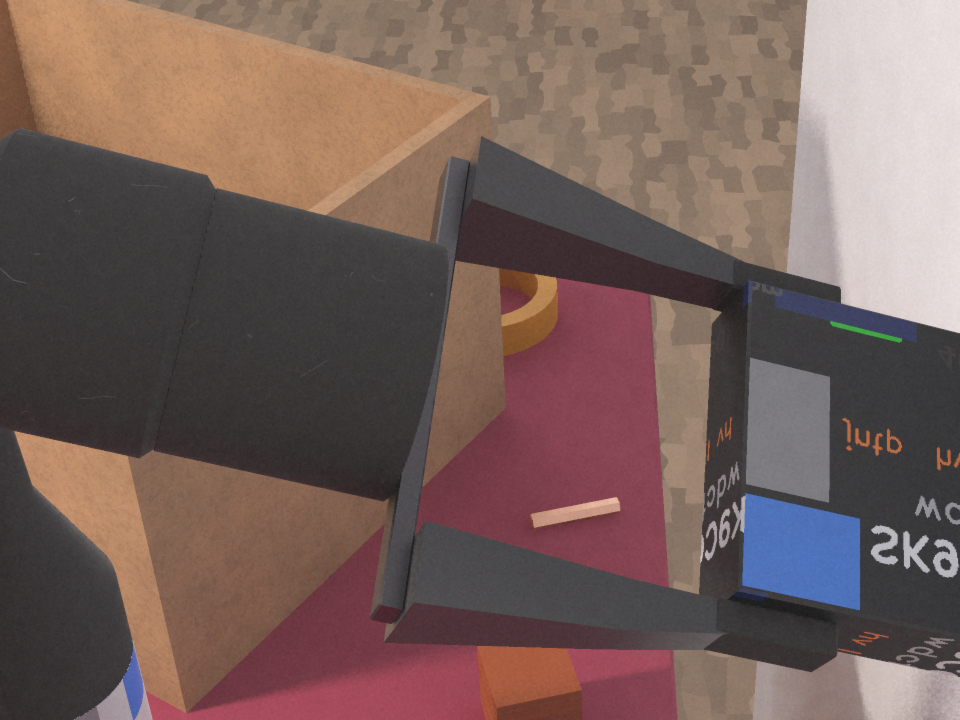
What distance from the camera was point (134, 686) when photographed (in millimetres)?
661

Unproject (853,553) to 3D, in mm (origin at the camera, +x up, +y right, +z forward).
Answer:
(-49, 94, 404)

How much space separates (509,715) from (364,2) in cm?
284.4

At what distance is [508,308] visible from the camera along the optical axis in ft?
3.666

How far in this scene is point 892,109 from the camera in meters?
0.804

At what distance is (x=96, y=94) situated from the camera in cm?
108.3

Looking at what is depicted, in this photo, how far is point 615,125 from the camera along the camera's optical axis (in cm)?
293.7

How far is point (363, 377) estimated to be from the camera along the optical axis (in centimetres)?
37.3

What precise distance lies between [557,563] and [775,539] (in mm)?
57

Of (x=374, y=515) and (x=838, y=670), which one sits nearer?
(x=374, y=515)

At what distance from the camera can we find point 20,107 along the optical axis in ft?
3.692

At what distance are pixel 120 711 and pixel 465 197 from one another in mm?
323

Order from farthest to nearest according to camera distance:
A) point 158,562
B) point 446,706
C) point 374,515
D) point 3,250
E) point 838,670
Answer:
point 838,670
point 374,515
point 446,706
point 158,562
point 3,250

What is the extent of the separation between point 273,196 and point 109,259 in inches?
26.74

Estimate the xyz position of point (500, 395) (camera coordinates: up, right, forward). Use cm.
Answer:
(-2.2, 1.3, 101.5)

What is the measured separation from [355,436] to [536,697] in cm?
42.3

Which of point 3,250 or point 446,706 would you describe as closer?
point 3,250

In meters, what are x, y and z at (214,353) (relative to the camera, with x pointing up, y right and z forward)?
(0.001, -0.061, 0.367)

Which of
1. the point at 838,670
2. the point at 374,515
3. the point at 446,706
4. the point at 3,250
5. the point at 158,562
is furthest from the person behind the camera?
the point at 838,670

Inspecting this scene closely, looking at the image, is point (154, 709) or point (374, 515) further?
point (374, 515)

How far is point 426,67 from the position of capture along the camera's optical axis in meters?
3.172

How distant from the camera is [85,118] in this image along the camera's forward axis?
1.104 meters

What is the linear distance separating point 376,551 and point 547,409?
16.3 centimetres
